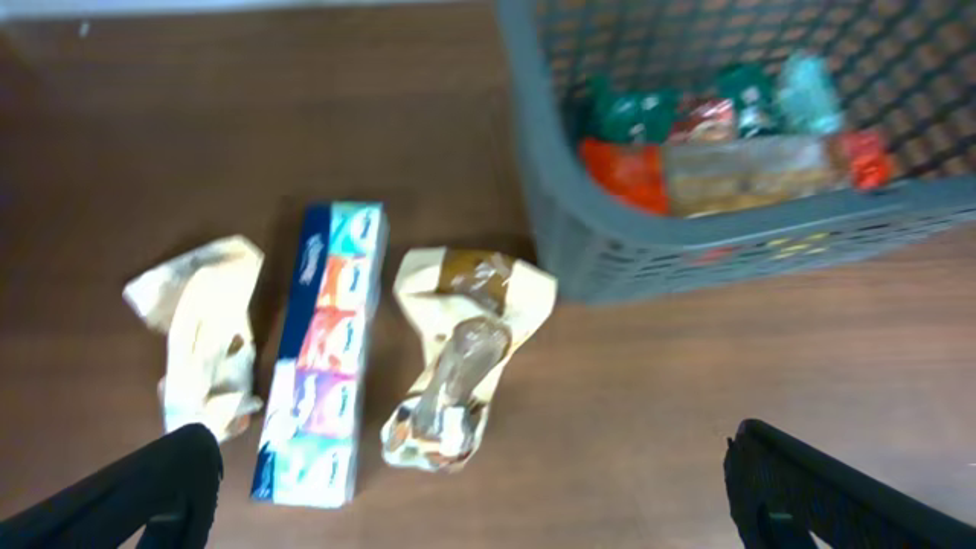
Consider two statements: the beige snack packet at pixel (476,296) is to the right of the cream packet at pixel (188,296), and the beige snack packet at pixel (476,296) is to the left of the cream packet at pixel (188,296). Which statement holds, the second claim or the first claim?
the first claim
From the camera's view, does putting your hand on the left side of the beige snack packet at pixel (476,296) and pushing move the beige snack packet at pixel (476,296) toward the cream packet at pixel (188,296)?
no
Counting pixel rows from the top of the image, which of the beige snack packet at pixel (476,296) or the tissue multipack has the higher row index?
the tissue multipack
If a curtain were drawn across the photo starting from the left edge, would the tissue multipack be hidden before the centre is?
yes
